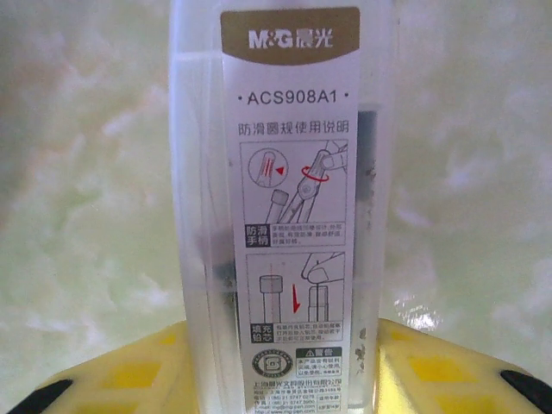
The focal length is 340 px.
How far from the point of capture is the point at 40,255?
156mm

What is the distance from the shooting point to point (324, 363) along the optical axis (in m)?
0.074

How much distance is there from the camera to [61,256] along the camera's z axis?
15.6 cm

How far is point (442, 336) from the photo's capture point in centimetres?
14.4

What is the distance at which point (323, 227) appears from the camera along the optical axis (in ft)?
0.225

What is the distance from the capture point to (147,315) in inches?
6.06

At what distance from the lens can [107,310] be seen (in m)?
0.155

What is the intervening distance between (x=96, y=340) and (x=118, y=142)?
0.093 m

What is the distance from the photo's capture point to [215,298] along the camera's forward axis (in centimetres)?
7.5

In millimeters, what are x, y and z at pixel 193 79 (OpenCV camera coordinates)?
(-17, -26, 68)

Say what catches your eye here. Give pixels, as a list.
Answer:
- clear plastic compass case (285,216)

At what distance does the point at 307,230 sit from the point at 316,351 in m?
0.028

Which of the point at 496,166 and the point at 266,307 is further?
the point at 496,166

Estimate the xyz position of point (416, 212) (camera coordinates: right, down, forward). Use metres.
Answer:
(0.058, 0.002, 0.142)

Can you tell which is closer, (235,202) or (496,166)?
(235,202)

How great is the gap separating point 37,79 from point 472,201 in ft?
0.657

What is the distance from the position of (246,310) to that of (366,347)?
0.029 m
